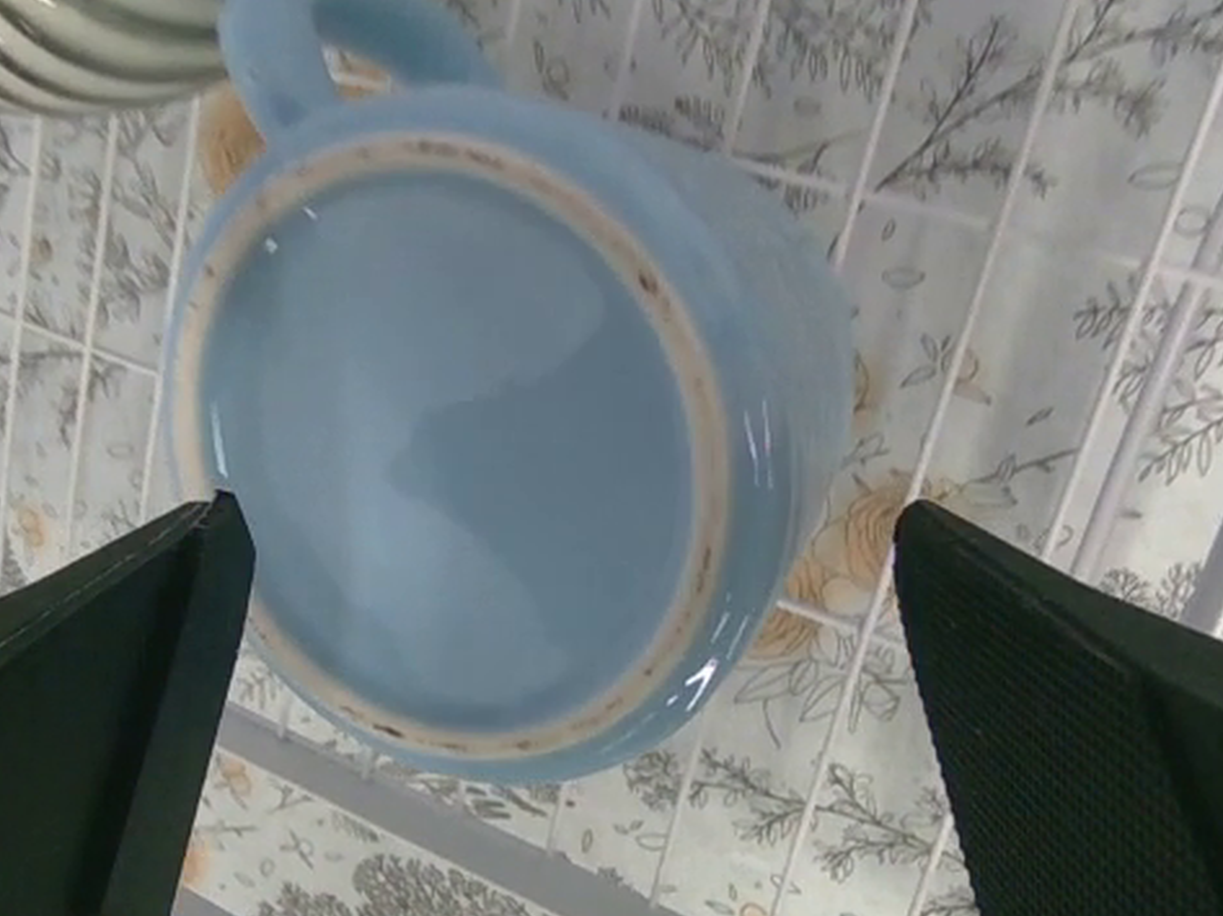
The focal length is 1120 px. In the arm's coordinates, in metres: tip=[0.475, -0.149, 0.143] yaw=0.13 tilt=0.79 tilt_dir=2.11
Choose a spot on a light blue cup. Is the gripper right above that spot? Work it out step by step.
Light blue cup: pixel (510, 332)
Where the gripper would land: (565, 511)
Error right in the picture ≈ -0.007 m
Error up in the picture ≈ 0.024 m
Picture right, in the arm's axes = (cos(yaw), sin(yaw)) = (cos(0.13), sin(0.13)) = (0.992, 0.130)
Picture up, in the arm's axes = (-sin(yaw), cos(yaw)) = (-0.130, 0.992)
Move = error right * picture right + error up * picture up = -0.007 * (0.992, 0.130) + 0.024 * (-0.130, 0.992) = (-0.010, 0.023) m
New position = tip + move = (0.475, -0.149) + (-0.010, 0.023) = (0.465, -0.126) m
Distance to move = sqrt((-0.010)^2 + 0.023^2) = 0.025 m
Lined up (within 0.02 m)? 0.025 >= 0.02, so no
